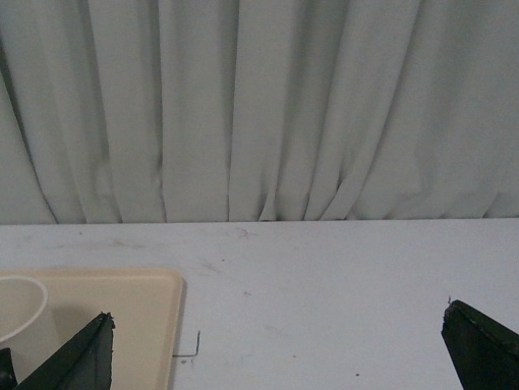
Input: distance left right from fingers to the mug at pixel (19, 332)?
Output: 0.182 m to the left
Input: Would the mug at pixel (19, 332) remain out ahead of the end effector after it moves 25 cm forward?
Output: no
